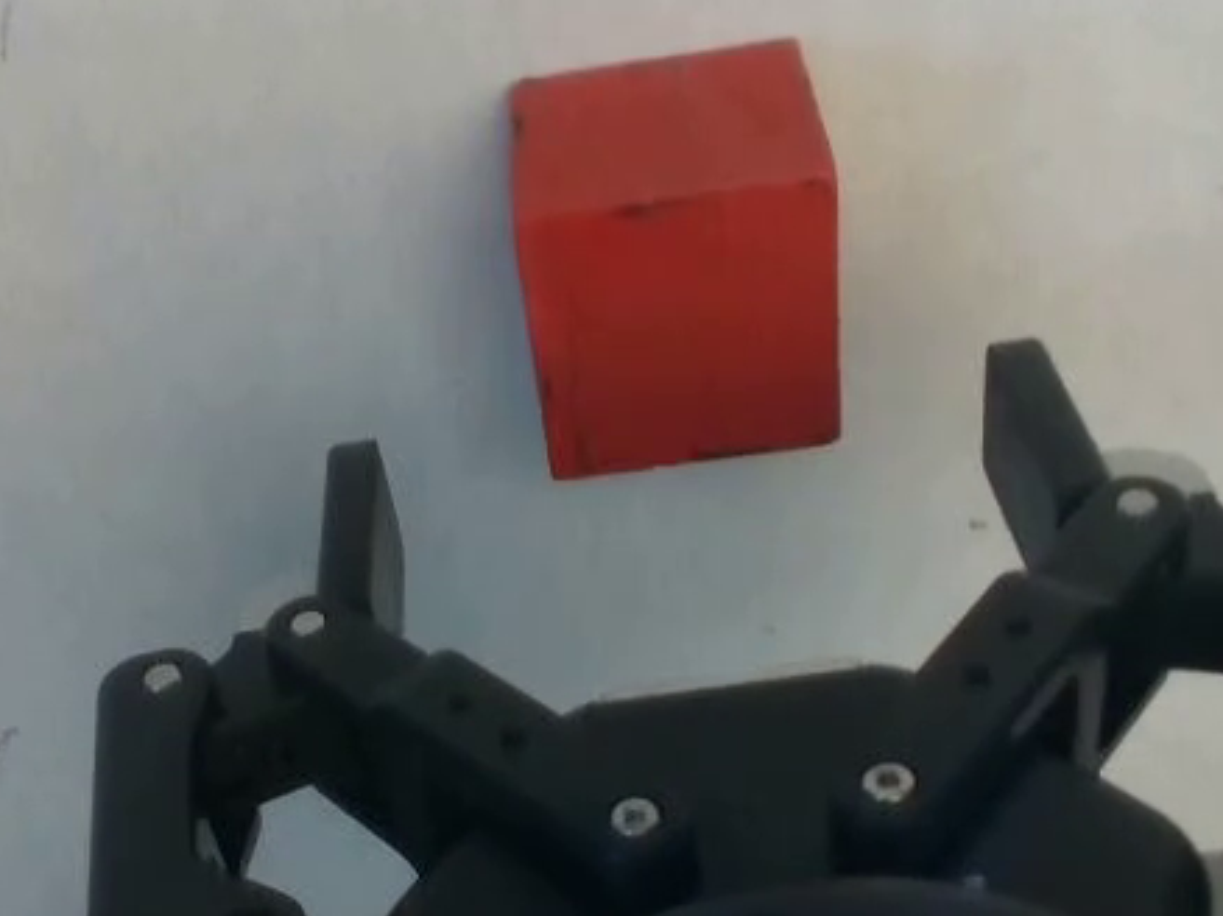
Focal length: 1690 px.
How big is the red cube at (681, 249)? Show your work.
Real size ≈ 6.7 cm
Edge pixels: (656, 61), (709, 456)
Apparent size = √((709 - 656)² + (456 - 61)²) = 399 px
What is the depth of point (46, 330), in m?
0.324
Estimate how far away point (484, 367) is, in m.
0.329
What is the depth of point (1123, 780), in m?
0.405
